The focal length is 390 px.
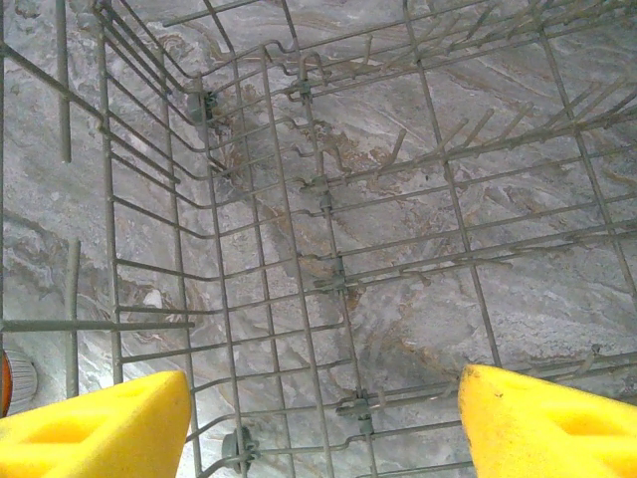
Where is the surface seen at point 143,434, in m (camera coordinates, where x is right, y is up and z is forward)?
(-0.033, -0.036, 0.072)

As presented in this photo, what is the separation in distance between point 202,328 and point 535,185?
0.339 m

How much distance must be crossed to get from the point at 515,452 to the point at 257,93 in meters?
0.419

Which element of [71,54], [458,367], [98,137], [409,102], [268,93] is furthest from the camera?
[71,54]

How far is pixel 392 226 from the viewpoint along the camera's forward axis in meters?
0.365

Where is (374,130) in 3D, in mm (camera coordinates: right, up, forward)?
(55, 109, 390)

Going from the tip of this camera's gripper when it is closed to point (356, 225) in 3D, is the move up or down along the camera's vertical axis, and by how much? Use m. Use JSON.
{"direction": "up", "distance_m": 0.049}

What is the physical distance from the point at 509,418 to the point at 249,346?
12.48 inches

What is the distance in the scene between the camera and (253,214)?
1.241ft

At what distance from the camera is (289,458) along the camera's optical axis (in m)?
0.335

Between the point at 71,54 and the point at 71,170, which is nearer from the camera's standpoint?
the point at 71,170

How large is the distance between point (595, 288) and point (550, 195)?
0.087 metres

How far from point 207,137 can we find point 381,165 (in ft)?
0.617

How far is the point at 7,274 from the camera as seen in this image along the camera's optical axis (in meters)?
0.426

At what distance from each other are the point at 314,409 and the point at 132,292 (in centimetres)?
21.6

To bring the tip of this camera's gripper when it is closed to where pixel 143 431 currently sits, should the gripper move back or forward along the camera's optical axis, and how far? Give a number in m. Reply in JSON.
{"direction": "back", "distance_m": 0.021}

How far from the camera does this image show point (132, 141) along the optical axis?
43.7 cm

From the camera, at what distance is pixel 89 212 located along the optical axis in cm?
42.6

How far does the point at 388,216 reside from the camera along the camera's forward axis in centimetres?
36.8

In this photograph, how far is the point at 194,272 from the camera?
39.0 cm

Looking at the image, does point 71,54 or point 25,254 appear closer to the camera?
point 25,254

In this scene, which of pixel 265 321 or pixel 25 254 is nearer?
pixel 265 321

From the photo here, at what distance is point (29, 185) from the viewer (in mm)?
447

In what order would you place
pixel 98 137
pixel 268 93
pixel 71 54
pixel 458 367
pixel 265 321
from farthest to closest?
pixel 71 54
pixel 98 137
pixel 268 93
pixel 265 321
pixel 458 367

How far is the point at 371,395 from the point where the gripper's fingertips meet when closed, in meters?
0.263

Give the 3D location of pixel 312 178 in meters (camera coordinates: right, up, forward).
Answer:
(-0.008, 0.061, 0.390)

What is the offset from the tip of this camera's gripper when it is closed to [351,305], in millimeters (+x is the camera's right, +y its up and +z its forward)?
(28, -25, 263)
